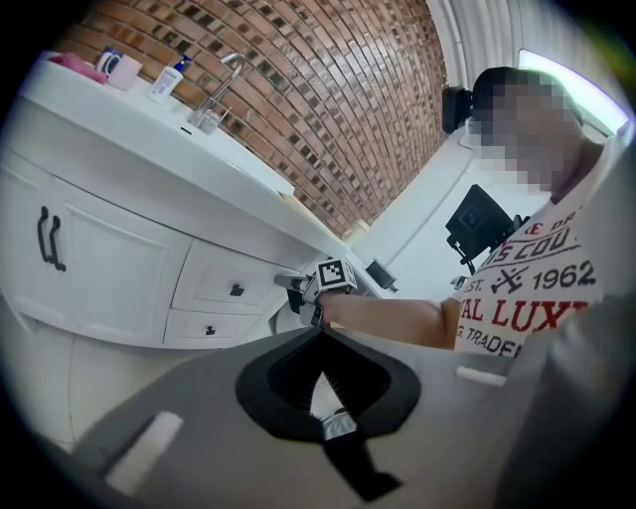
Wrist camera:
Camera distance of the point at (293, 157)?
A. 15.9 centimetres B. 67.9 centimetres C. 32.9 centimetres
B. 67.9 centimetres
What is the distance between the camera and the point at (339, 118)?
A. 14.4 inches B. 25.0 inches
B. 25.0 inches
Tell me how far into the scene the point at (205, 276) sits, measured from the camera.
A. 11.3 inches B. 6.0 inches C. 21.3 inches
A. 11.3 inches
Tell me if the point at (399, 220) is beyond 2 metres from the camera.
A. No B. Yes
A. No
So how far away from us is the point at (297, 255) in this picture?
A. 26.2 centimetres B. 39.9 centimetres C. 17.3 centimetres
B. 39.9 centimetres
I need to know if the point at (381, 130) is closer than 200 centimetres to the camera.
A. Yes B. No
A. Yes
